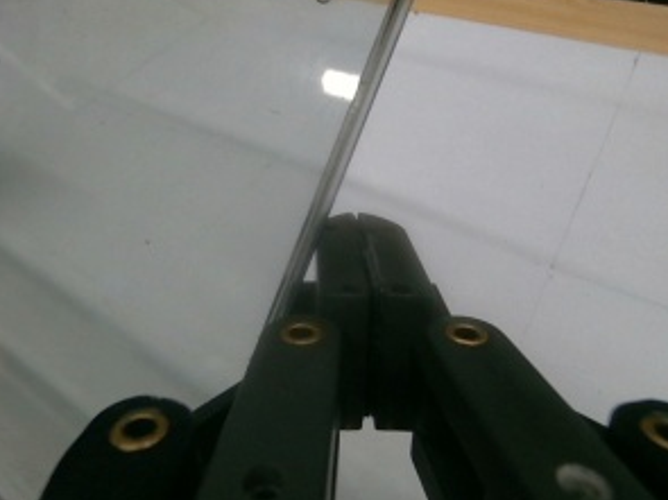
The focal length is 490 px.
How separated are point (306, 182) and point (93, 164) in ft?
0.342

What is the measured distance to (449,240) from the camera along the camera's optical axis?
0.183m

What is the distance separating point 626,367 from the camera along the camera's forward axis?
0.149 meters

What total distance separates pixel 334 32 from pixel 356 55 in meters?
0.030

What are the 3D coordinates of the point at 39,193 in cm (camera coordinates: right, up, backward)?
(-13.4, 2.6, -21.7)

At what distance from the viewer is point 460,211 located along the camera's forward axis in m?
0.192

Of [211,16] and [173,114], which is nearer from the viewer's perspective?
[173,114]

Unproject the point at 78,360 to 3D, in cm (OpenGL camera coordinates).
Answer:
(-8.6, -3.7, -16.2)

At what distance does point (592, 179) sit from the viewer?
0.652 ft

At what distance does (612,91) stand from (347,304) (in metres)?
0.218

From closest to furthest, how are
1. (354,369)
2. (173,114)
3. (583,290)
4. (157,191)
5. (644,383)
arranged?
(354,369)
(644,383)
(583,290)
(157,191)
(173,114)

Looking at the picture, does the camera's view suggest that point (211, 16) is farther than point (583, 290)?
Yes

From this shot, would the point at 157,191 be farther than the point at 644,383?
Yes

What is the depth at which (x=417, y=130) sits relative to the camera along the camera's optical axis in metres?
0.225

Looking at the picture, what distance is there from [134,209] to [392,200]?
0.356 feet

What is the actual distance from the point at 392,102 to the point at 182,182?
0.352ft

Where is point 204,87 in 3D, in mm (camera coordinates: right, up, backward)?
(-70, 88, -261)

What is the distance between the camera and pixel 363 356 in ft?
0.262

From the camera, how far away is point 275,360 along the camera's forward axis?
0.215ft

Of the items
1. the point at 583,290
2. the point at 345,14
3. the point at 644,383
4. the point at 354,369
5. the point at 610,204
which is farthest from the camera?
the point at 345,14

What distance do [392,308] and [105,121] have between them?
8.94 inches

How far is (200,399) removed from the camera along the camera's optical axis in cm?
14.9

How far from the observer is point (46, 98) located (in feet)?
0.876
